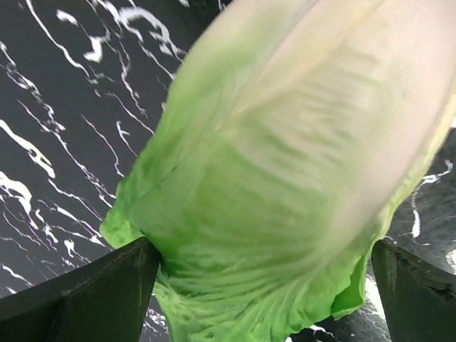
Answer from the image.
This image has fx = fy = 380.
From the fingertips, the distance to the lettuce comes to 6 cm.
